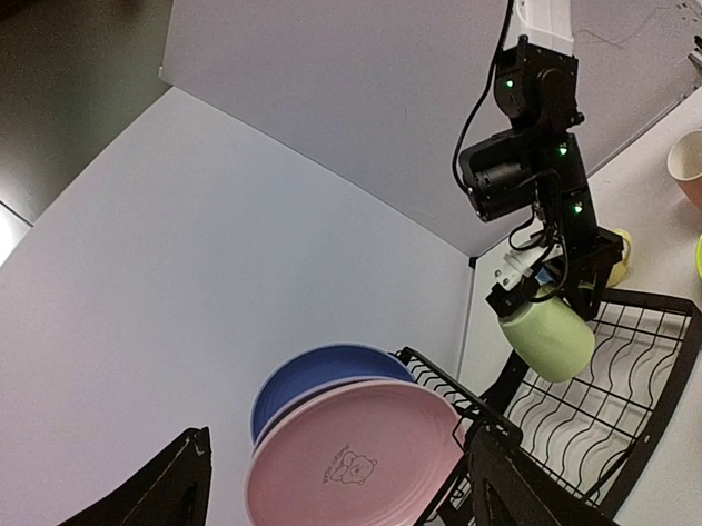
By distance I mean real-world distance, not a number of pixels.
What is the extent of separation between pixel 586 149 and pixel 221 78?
838 mm

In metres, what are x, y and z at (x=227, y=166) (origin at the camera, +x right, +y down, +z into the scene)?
(-0.275, -0.216, 0.796)

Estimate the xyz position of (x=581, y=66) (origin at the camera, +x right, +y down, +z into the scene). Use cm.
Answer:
(42.5, -35.7, 54.1)

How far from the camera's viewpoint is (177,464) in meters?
0.072

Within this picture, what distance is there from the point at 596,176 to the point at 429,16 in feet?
1.466

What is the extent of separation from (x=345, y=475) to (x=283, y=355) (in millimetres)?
377

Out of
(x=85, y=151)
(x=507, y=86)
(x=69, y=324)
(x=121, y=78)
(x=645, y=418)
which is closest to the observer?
(x=507, y=86)

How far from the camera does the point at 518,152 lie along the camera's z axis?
1.004ft

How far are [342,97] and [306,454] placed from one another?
27.71 inches

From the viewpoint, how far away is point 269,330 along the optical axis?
0.670 m

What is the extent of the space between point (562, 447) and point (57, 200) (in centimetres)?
95.1

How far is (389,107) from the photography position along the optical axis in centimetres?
75.0

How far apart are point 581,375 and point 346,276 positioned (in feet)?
1.639

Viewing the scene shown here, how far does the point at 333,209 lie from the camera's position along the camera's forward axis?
2.850 ft

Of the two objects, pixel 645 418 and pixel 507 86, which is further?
pixel 645 418

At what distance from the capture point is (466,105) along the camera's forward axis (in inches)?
27.18

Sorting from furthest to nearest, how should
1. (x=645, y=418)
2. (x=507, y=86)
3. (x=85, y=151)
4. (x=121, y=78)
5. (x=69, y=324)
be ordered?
(x=121, y=78)
(x=85, y=151)
(x=69, y=324)
(x=645, y=418)
(x=507, y=86)

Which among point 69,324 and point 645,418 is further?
point 69,324

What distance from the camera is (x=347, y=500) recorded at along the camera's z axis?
304 millimetres

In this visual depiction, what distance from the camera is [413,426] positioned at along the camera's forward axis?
30.5cm

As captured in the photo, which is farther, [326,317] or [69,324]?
[326,317]

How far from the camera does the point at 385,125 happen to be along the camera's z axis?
787 mm

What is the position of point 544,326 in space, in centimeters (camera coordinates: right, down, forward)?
(19.7, 6.5, 34.9)
